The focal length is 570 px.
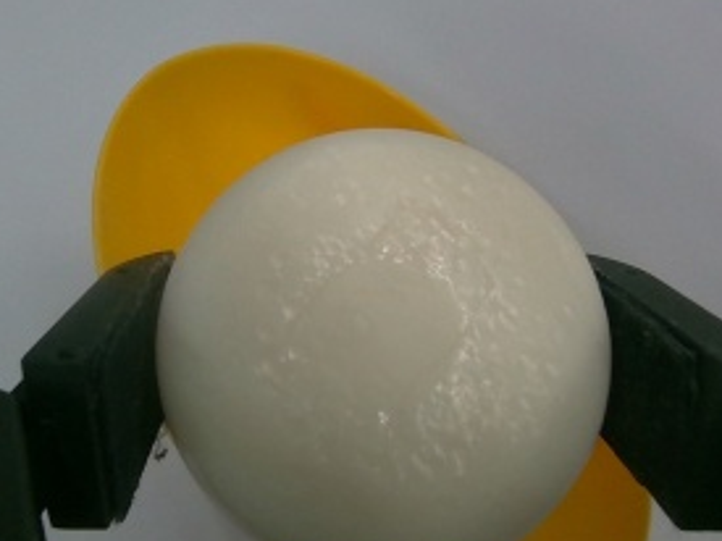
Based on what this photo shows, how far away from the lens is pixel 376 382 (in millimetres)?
70

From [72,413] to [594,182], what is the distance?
14.8cm

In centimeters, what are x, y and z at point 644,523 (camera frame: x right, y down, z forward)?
(3.8, 3.4, 8.0)

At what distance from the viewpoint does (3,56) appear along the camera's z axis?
0.18 meters

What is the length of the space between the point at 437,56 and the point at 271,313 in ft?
0.44

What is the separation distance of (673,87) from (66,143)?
18.6 centimetres

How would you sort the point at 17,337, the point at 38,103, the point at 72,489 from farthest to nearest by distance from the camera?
the point at 38,103 > the point at 17,337 > the point at 72,489

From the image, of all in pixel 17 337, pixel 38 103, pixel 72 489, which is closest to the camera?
pixel 72 489

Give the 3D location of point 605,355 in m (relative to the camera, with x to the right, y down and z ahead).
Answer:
(0.033, 0.012, 0.081)

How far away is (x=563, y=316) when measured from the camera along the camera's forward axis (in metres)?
0.08

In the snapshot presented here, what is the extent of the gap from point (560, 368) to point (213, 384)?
0.04 m

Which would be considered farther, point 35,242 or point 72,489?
point 35,242

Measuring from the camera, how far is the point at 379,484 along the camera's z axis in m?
0.07

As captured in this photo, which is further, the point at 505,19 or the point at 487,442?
the point at 505,19

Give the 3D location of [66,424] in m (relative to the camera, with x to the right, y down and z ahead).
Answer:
(-0.034, 0.018, 0.064)

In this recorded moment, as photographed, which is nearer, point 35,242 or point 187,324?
point 187,324

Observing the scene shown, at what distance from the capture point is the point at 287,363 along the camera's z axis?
0.07m

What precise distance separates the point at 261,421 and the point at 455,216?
0.04m

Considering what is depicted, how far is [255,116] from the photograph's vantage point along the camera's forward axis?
12.3cm

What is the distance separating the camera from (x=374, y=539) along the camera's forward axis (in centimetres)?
6.8

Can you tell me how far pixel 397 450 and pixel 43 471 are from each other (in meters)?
0.04

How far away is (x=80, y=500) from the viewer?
0.219 ft

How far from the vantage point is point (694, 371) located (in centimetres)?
7.1
